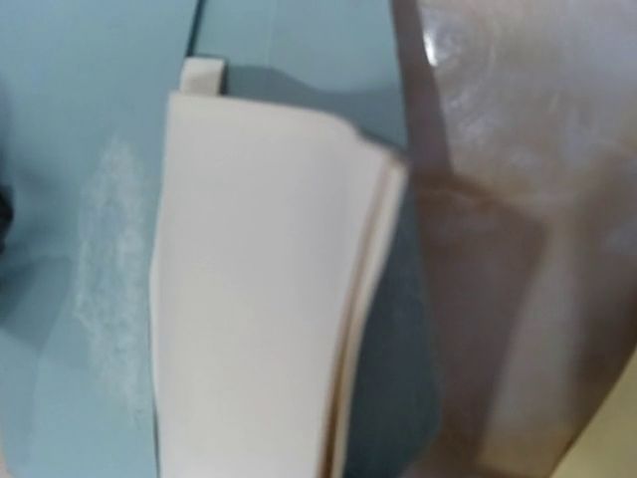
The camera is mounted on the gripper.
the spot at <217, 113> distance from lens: 4 inches
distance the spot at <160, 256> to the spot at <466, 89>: 3 inches
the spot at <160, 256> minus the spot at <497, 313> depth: 1 inch
